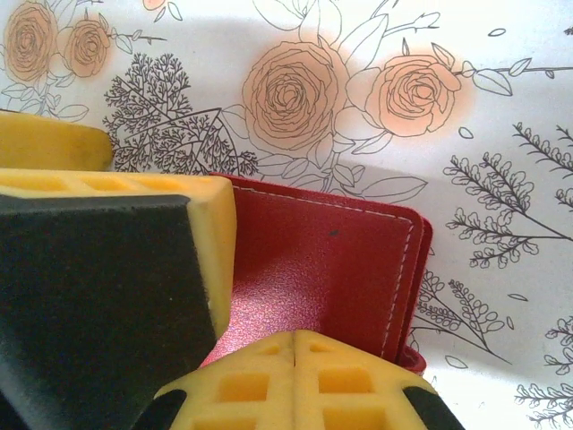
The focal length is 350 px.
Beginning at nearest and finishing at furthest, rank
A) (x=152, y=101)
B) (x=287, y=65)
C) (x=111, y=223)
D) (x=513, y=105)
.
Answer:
(x=111, y=223) < (x=513, y=105) < (x=287, y=65) < (x=152, y=101)

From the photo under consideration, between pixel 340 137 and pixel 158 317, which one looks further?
pixel 340 137

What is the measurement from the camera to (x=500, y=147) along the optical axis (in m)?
0.102

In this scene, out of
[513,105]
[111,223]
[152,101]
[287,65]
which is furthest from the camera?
[152,101]

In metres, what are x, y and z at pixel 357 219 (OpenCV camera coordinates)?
(0.019, 0.001, 0.095)

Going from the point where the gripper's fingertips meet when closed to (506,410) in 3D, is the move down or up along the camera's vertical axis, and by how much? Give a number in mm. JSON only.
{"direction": "down", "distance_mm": 23}

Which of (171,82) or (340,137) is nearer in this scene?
(340,137)

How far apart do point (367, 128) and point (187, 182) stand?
0.064 m

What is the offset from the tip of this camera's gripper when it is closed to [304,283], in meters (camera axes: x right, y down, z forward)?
(0.003, -0.016, 0.005)

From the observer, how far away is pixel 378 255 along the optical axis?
95 millimetres

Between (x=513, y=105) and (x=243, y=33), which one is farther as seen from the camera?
(x=243, y=33)

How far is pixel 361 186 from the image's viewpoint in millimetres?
117

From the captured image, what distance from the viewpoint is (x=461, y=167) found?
0.106 metres

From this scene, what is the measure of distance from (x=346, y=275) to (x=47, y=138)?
0.418 feet

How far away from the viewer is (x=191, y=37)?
0.140 meters

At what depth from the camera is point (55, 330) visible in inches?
1.99

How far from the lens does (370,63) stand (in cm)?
11.5

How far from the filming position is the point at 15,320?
0.046m

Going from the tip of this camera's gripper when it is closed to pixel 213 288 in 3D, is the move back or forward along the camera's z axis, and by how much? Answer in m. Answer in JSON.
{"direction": "back", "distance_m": 0.019}

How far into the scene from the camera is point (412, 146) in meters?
0.111

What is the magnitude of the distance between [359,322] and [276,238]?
3.2cm

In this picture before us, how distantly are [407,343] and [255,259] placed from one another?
2.26 inches

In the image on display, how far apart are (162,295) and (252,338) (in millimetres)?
49

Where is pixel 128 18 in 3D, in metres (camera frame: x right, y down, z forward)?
(-0.070, -0.086, 0.151)

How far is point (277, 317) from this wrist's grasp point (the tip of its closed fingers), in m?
0.011

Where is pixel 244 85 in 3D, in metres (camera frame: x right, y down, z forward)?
(-0.017, -0.049, 0.132)
